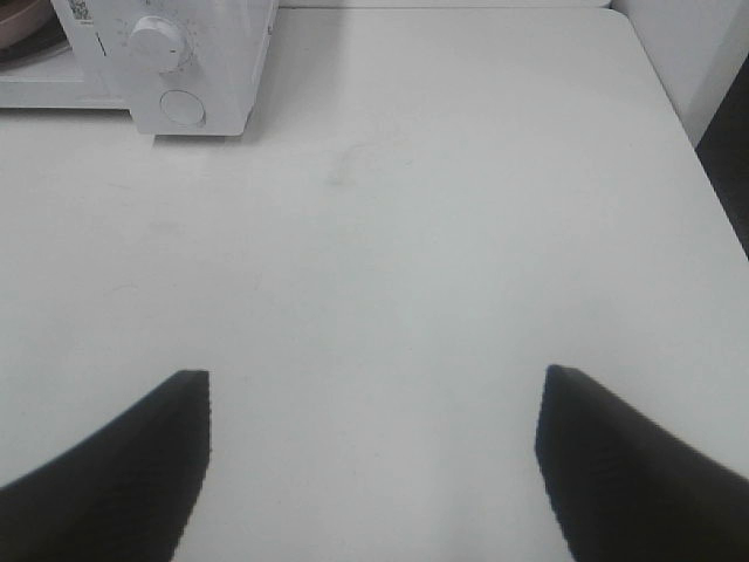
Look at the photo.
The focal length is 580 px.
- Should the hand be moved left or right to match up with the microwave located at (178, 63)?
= left
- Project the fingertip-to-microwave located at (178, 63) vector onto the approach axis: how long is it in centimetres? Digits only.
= 36.3
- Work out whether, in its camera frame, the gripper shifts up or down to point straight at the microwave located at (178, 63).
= up
